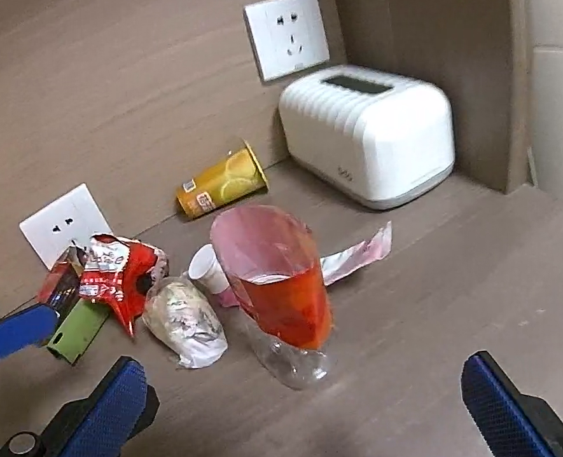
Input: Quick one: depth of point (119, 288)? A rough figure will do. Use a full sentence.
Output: The camera is separated from point (119, 288) by 11 in.
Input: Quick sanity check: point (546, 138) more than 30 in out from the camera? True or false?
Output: False
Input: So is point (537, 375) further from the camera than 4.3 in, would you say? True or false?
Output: True
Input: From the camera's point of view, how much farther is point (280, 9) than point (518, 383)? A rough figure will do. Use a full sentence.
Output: From the camera, point (280, 9) is more distant than point (518, 383) by 7 in.
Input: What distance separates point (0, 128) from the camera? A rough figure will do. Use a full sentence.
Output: Relative to the camera, point (0, 128) sits at a depth of 12 in.
